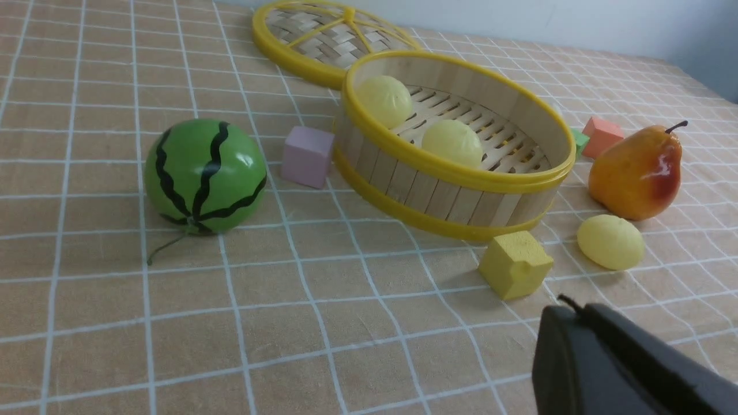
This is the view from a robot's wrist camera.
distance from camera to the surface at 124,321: 29.0 cm.
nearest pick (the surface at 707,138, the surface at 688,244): The surface at 688,244.
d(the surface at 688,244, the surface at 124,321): 49.2 cm.
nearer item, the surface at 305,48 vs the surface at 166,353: The surface at 166,353.
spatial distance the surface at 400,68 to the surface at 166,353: 37.4 cm.
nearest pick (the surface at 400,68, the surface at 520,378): The surface at 520,378.
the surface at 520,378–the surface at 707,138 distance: 59.7 cm.
